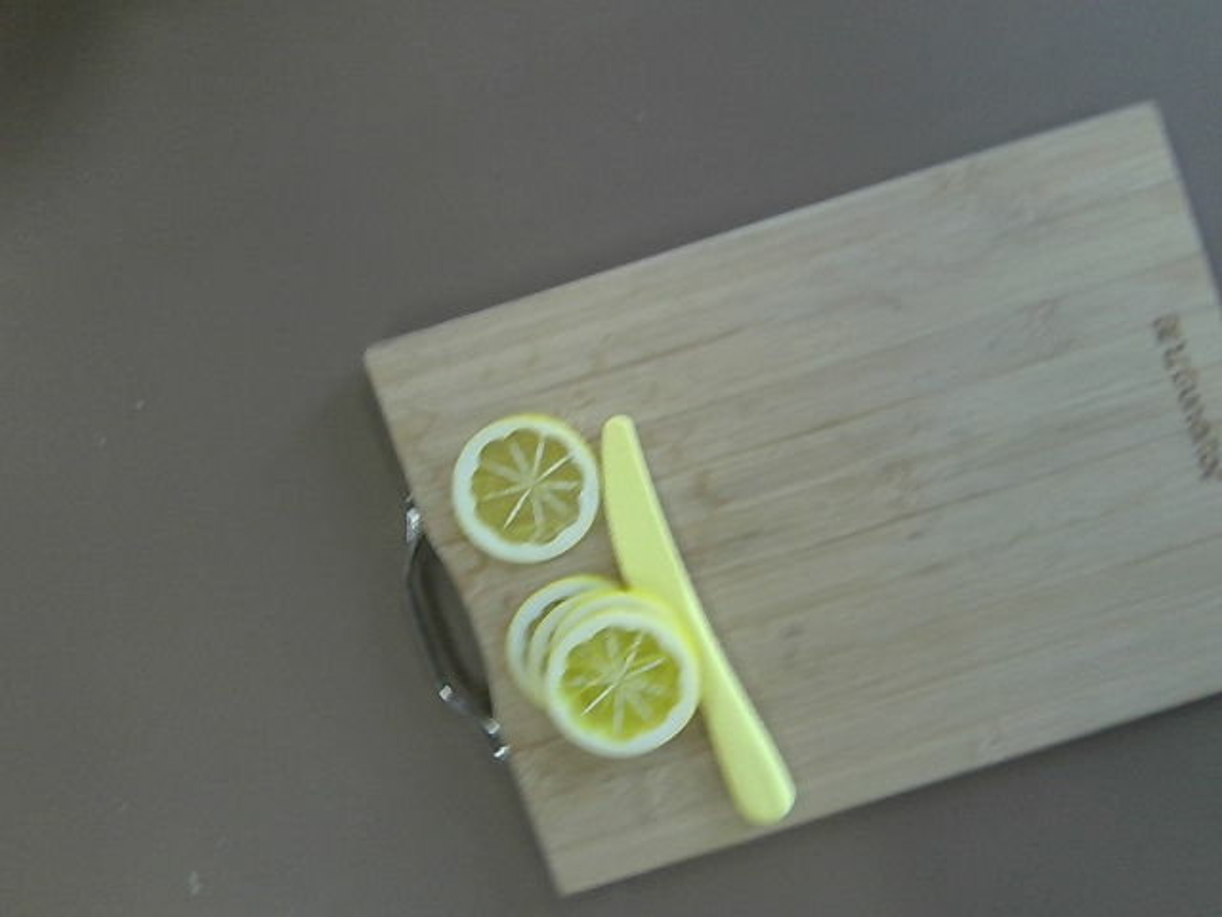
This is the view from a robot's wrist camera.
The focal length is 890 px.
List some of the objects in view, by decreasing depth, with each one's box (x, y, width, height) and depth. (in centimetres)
1. wooden cutting board: [367, 107, 855, 785], 35.3 cm
2. lemon slice: [506, 575, 109, 132], 35.2 cm
3. yellow knife: [601, 415, 195, 410], 35.1 cm
4. lemon slice: [453, 415, 147, 149], 35.0 cm
5. lemon slice: [542, 592, 157, 166], 34.2 cm

